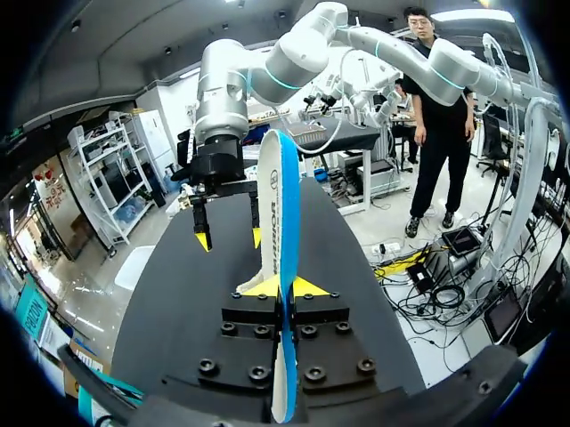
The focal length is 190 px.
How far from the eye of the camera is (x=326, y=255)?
1.398 feet

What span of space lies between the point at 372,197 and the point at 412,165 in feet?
3.973

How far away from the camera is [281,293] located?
107 millimetres

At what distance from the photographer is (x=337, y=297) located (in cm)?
9.1

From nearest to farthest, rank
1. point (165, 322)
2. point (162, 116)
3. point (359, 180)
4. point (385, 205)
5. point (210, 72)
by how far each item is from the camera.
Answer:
point (210, 72)
point (165, 322)
point (385, 205)
point (359, 180)
point (162, 116)

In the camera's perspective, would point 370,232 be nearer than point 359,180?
Yes

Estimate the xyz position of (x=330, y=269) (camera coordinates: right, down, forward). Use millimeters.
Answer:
(96, 132, 389)

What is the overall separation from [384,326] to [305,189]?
0.549 meters

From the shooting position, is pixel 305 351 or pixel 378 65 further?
pixel 378 65

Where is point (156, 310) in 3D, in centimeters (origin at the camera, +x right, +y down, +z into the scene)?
(-34.8, 26.9, 35.9)

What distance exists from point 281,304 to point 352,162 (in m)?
2.229

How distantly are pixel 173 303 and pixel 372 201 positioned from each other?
189.0cm

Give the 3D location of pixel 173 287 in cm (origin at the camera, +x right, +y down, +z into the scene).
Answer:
(-31.6, 21.8, 42.1)

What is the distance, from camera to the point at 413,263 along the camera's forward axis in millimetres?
1025

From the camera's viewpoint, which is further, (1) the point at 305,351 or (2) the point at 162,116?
(2) the point at 162,116

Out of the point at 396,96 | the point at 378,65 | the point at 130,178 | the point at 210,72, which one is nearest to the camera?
the point at 210,72

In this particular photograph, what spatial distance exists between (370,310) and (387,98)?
174.4cm

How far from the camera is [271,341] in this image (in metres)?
0.067

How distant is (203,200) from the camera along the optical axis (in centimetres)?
30.1

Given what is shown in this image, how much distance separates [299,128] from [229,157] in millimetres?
1292

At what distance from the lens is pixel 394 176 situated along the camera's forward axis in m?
1.696

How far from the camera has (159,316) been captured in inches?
13.46

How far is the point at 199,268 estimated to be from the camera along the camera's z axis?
1.549 feet
